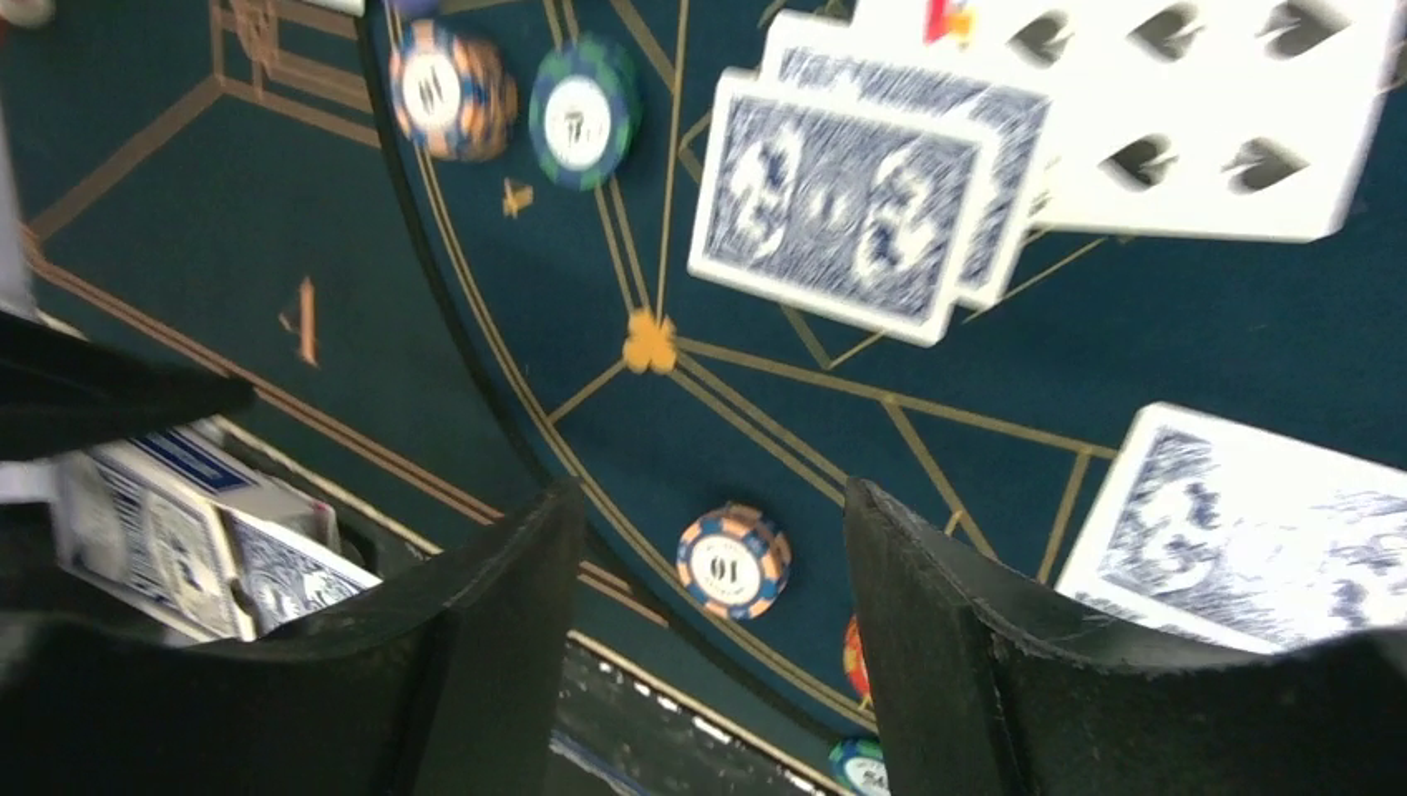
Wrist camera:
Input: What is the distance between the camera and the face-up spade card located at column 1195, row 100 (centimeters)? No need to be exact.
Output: 17 cm
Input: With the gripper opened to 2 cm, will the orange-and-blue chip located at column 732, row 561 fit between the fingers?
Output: no
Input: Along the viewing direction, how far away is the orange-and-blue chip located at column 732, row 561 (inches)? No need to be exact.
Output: 10 in
